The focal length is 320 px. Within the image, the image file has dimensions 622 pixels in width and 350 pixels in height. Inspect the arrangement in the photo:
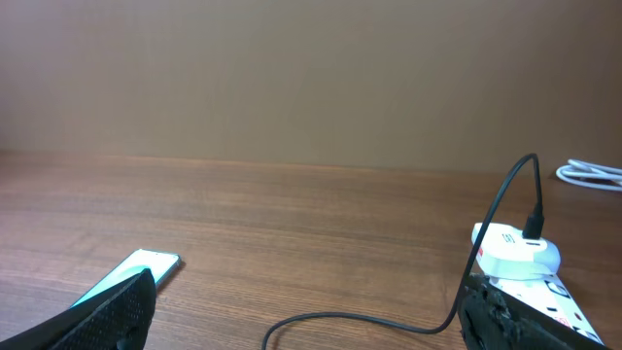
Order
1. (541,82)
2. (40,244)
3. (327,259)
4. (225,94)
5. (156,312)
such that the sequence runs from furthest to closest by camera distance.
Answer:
(225,94) → (541,82) → (40,244) → (327,259) → (156,312)

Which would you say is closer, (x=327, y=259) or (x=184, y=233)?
(x=327, y=259)

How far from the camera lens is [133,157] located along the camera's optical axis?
2.391 feet

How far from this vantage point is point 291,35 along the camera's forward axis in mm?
561

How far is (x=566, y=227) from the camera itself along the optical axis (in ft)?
1.45

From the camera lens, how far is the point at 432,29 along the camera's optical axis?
1.695 ft

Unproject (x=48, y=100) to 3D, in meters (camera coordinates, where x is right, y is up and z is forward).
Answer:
(-0.598, 0.169, 0.718)

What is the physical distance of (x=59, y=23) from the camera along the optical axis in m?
0.63

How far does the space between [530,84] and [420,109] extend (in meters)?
0.18

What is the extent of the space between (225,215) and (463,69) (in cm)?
46.3

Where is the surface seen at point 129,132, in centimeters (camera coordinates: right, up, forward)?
(-40.6, 9.4, 71.4)

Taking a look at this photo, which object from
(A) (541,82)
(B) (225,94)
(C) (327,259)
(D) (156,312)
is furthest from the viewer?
(B) (225,94)

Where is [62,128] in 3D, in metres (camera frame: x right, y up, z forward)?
(-0.585, 0.108, 0.744)

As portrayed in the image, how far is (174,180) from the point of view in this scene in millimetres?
613

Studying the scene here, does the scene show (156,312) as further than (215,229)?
No

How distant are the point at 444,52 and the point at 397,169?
0.22 meters

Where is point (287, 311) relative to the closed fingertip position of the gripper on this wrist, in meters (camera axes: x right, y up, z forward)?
(-0.021, -0.105, 0.225)

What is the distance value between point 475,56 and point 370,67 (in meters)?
0.17

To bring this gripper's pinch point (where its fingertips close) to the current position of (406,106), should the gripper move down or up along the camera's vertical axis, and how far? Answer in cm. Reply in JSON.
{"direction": "up", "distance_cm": 15.9}

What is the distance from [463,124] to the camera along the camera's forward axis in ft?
1.88

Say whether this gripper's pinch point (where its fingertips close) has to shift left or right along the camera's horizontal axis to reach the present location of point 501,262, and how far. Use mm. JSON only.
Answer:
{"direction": "right", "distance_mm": 193}

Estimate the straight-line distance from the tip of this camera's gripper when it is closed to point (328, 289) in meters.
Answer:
0.27

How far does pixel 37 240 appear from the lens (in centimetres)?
44.4

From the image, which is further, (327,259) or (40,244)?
(40,244)

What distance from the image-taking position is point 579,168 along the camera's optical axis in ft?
1.82

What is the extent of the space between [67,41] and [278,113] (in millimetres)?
466

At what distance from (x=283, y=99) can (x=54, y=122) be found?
0.57 metres
